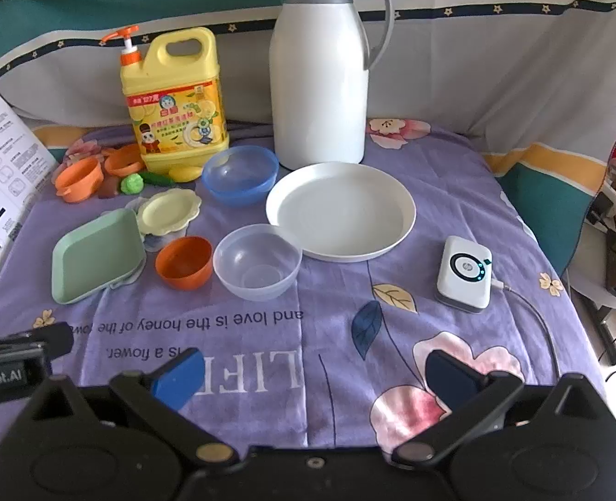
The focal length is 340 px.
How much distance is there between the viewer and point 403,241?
1.352 feet

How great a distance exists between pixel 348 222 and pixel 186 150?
0.923 feet

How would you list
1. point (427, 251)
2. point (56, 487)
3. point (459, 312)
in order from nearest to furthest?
point (56, 487)
point (459, 312)
point (427, 251)

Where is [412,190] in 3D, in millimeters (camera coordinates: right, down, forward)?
(153, -90, 483)

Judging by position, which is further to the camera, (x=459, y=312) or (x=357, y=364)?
(x=459, y=312)

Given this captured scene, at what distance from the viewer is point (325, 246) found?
1.338 feet

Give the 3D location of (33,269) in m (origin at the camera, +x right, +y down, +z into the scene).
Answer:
(-0.415, 0.021, 0.396)

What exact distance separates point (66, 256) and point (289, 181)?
0.347 m

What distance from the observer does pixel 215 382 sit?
29.1 centimetres

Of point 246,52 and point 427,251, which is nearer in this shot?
point 427,251

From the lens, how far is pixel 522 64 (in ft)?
1.532

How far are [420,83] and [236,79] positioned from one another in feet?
1.080

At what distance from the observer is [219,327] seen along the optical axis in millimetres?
332

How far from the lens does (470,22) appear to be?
0.443m

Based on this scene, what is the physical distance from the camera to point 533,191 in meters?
0.525

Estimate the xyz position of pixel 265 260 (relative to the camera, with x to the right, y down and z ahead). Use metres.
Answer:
(-0.049, 0.012, 0.394)

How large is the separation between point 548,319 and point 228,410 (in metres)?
0.360

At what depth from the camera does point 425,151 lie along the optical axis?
1.851 feet

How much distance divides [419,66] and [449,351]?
0.481 meters

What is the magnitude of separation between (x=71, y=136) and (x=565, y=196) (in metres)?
0.976

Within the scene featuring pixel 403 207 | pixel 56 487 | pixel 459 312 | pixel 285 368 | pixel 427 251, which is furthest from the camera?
pixel 403 207

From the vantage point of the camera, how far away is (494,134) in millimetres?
592

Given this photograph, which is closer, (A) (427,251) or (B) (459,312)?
(B) (459,312)
